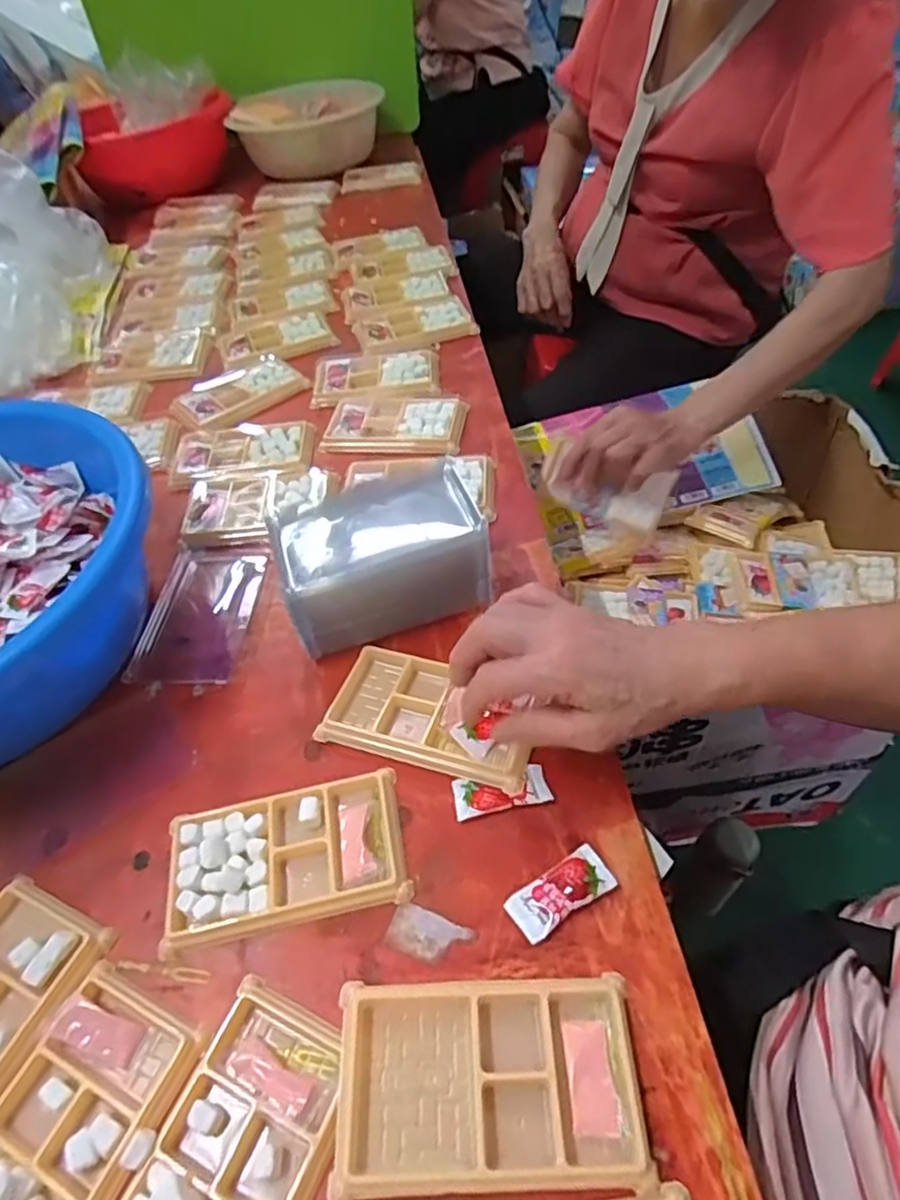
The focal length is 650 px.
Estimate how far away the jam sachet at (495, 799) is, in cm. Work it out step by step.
Endpoints: (453, 802), (546, 781)
Actual span ≈ 5.8 cm
Apparent span = √((546 - 453)² + (802 - 781)²) = 95 px
Distance from the camera = focal length × actual span / apparent span = 650 × 5.8 / 95 = 39.7 cm
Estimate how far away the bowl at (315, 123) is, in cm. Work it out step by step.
Endpoints: (225, 122), (380, 108)
Actual span ≈ 27.9 cm
Apparent span = √((380 - 225)² + (122 - 108)²) = 156 px
Distance from the camera = focal length × actual span / apparent span = 650 × 27.9 / 156 = 116.2 cm
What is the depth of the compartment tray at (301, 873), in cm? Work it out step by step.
Endpoints: (166, 890), (402, 835)
Actual span ≈ 14.0 cm
Apparent span = √((402 - 166)² + (890 - 835)²) = 242 px
Distance from the camera = focal length × actual span / apparent span = 650 × 14.0 / 242 = 37.6 cm
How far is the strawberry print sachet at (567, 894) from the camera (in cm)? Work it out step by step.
Endpoints: (516, 926), (603, 862)
Actual span ≈ 5.9 cm
Apparent span = √((603 - 516)² + (926 - 862)²) = 108 px
Distance from the camera = focal length × actual span / apparent span = 650 × 5.9 / 108 = 35.5 cm
